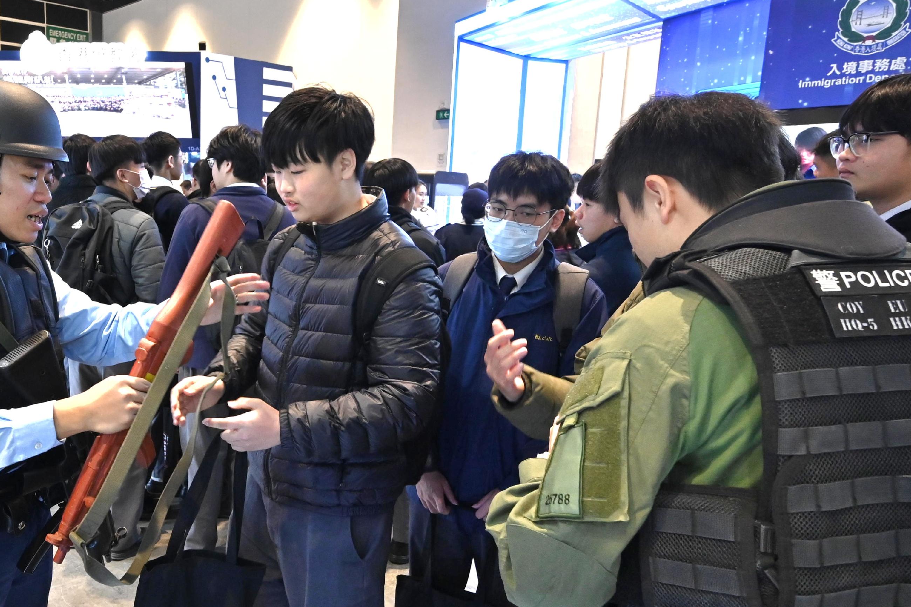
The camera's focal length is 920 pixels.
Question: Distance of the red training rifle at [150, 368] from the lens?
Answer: 1.80 m

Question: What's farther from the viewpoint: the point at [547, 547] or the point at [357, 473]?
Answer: the point at [357, 473]

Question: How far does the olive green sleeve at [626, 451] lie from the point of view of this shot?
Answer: 1.22 m

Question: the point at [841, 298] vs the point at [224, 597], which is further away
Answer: the point at [224, 597]

